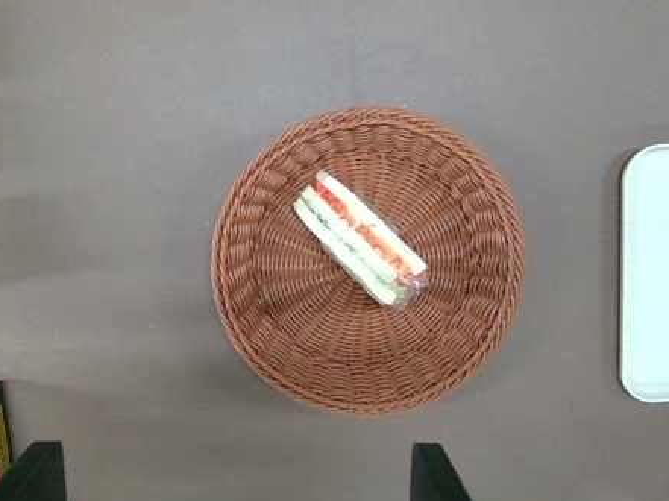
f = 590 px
The estimated depth of the basket at pixel x=298, y=348 from the camera is 60.0 cm.
The estimated depth of pixel x=451, y=34 from the camera is 58.4 cm.
The estimated depth of pixel x=12, y=445 from the camera is 61.5 cm.
The estimated depth of pixel x=152, y=298 from the camera is 60.3 cm.
The estimated depth of pixel x=190, y=222 from the camera is 59.4 cm.
The estimated depth of pixel x=580, y=431 from the camera is 64.6 cm.
The estimated depth of pixel x=606, y=123 from the camera is 60.4 cm.
